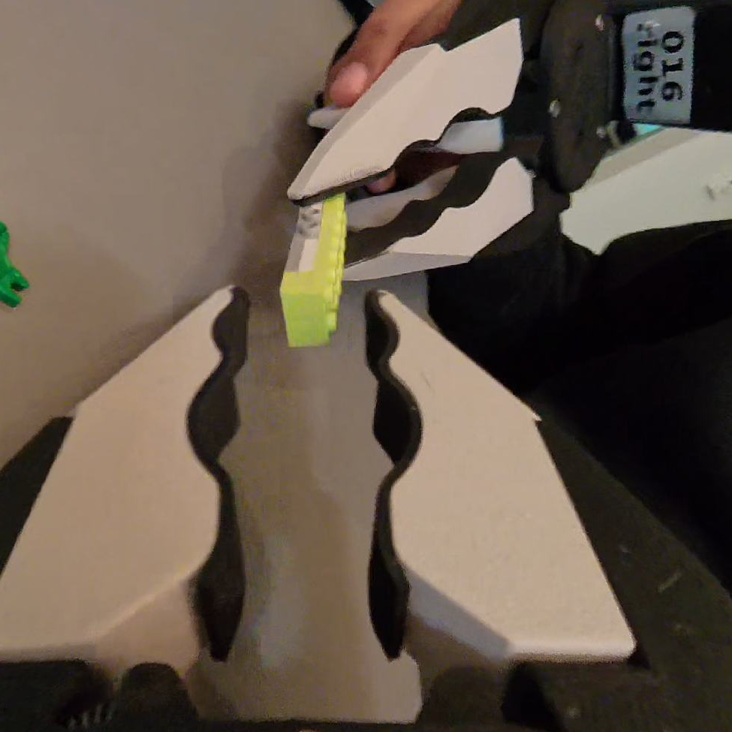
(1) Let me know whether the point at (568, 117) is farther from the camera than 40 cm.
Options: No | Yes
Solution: No
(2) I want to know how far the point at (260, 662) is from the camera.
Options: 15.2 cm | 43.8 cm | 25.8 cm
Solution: 15.2 cm
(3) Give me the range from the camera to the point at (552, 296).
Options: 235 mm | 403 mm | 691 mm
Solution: 403 mm
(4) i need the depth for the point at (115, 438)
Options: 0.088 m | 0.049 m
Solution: 0.088 m
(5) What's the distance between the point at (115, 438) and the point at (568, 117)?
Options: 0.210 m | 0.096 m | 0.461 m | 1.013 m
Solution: 0.210 m
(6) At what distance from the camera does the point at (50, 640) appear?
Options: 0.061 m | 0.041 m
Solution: 0.061 m
